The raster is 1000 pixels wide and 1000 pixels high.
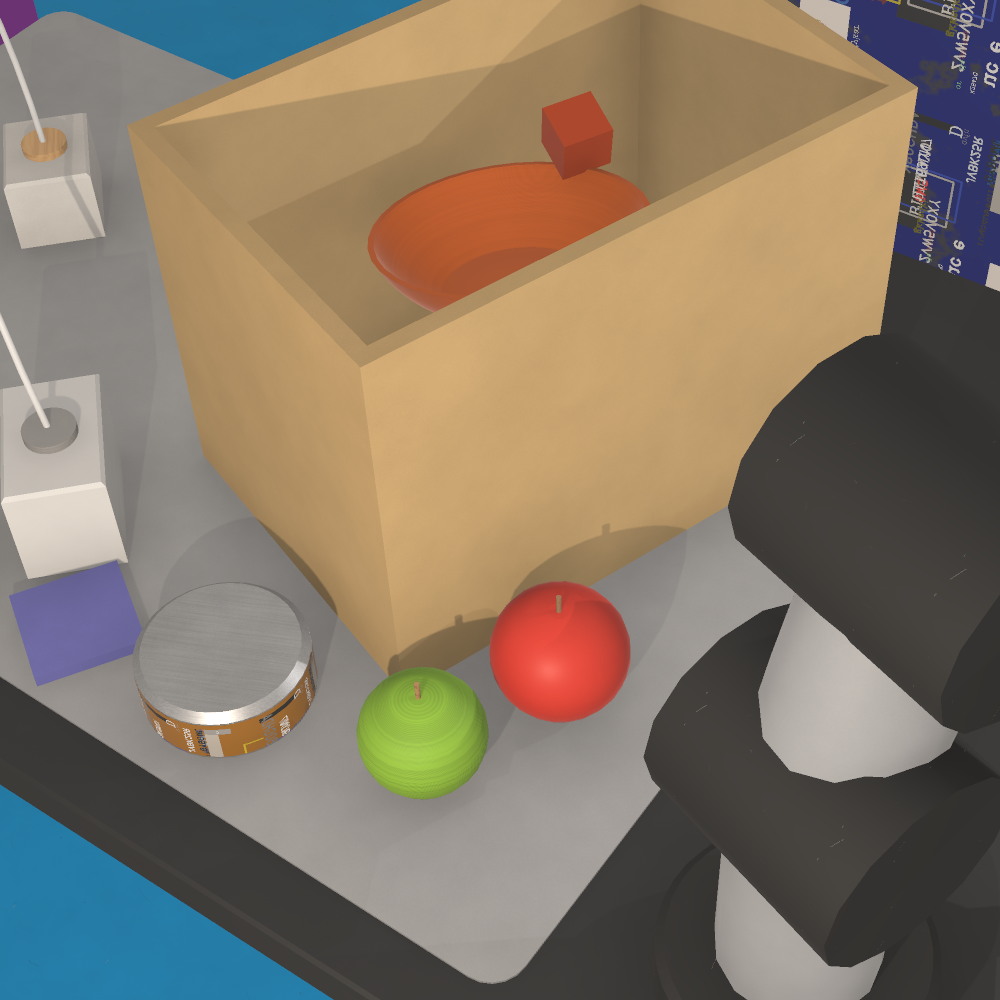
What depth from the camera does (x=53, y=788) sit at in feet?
2.851

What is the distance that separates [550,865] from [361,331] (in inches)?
12.89

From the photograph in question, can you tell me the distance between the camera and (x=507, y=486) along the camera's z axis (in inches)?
33.09

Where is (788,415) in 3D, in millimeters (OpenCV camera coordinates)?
(91, -27, 586)

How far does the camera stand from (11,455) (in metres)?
0.927

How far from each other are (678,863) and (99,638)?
30.7 centimetres

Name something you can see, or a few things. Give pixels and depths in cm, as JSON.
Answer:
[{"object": "bowl", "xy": [491, 226], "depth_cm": 95.2}, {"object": "block", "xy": [576, 135], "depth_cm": 91.7}]

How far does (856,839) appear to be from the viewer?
2.017 feet

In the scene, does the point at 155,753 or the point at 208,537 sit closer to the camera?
the point at 155,753

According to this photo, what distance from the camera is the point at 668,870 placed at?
2.713 ft

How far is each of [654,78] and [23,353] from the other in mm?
392

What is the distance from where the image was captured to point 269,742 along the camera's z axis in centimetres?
87.2

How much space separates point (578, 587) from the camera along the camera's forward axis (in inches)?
34.00

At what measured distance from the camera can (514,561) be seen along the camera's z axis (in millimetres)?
882

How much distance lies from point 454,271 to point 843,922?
42.6 centimetres

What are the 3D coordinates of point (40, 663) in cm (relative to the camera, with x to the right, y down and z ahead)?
(-22.6, 8.0, 90.8)

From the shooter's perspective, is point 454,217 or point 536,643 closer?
point 536,643

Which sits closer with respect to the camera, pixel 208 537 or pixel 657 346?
pixel 657 346
